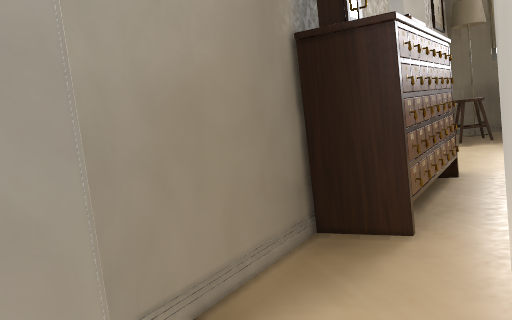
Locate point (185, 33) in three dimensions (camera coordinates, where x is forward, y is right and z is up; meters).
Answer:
(1.375, -0.209, 0.375)

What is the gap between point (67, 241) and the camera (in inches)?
34.45

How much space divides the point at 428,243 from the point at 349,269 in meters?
0.378

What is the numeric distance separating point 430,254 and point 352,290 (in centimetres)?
39.9

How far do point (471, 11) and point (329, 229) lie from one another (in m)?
4.249

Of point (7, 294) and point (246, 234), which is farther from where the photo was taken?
point (246, 234)

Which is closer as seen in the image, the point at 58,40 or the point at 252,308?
the point at 58,40

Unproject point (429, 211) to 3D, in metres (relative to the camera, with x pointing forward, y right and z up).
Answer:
(2.210, 0.828, -0.246)

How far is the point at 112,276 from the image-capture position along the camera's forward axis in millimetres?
1096

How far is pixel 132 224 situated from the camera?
115.8 cm

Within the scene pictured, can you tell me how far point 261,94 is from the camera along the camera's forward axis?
1741 millimetres

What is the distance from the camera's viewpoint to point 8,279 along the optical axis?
0.775 meters

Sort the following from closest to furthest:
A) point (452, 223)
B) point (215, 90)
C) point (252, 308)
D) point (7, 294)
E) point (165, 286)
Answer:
point (7, 294) → point (165, 286) → point (252, 308) → point (215, 90) → point (452, 223)

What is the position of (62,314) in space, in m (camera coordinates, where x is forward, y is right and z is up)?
(0.858, -0.358, -0.286)

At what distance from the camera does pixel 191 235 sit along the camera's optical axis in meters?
1.351

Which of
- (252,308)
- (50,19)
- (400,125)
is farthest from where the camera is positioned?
(400,125)

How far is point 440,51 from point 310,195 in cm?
113.6

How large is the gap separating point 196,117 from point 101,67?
0.364 metres

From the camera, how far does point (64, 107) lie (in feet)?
2.901

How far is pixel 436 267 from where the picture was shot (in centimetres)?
149.3

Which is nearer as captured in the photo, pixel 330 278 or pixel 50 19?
pixel 50 19

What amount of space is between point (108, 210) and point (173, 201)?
0.229m

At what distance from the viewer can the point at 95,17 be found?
109.2 centimetres
